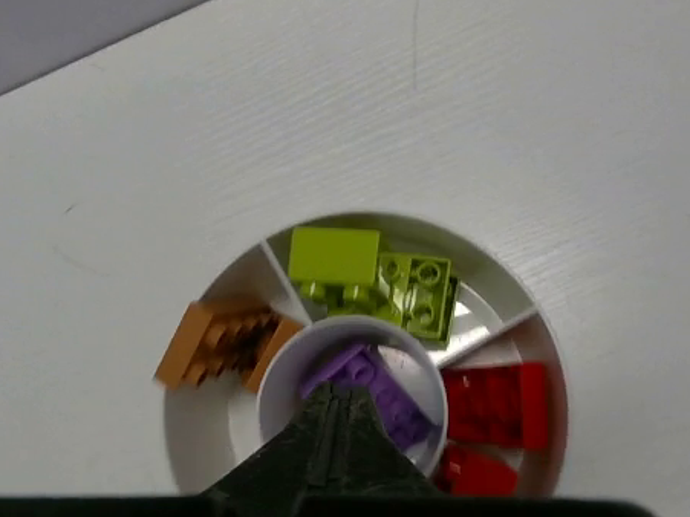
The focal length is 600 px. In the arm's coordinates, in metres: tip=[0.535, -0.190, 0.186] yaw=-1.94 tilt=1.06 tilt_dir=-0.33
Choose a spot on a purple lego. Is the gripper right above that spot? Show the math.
Purple lego: pixel (357, 364)
Spot straight below the gripper: (380, 419)
Offset right in the image ≈ -0.005 m
Offset up in the image ≈ 0.018 m
Image right, in the arm's axes = (cos(yaw), sin(yaw)) = (cos(-1.94), sin(-1.94)) = (-0.361, -0.933)
Image up, in the arm's axes = (-sin(yaw), cos(yaw)) = (0.933, -0.361)
Move = offset right × image right + offset up × image up = -0.005 × (-0.361, -0.933) + 0.018 × (0.933, -0.361) = (0.019, -0.002) m
New position = tip + move = (0.535, -0.190) + (0.019, -0.002) = (0.554, -0.192) m
Length of the move = √(0.019² + (-0.002)²) = 0.019 m
Lined up (within 0.02 m)? 0.019 < 0.02, so yes
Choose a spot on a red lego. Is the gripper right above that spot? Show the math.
Red lego: pixel (496, 403)
Spot straight below the gripper: (380, 419)
Offset right in the image ≈ 0.048 m
Offset up in the image ≈ 0.003 m
Image right, in the arm's axes = (cos(yaw), sin(yaw)) = (cos(-1.94), sin(-1.94)) = (-0.361, -0.933)
Image up, in the arm's axes = (-sin(yaw), cos(yaw)) = (0.933, -0.361)
Move = offset right × image right + offset up × image up = 0.048 × (-0.361, -0.933) + 0.003 × (0.933, -0.361) = (-0.015, -0.046) m
New position = tip + move = (0.535, -0.190) + (-0.015, -0.046) = (0.520, -0.236) m
Length of the move = √((-0.015)² + (-0.046)²) = 0.048 m
Lined up (within 0.02 m)? 0.048 ≥ 0.02, so no
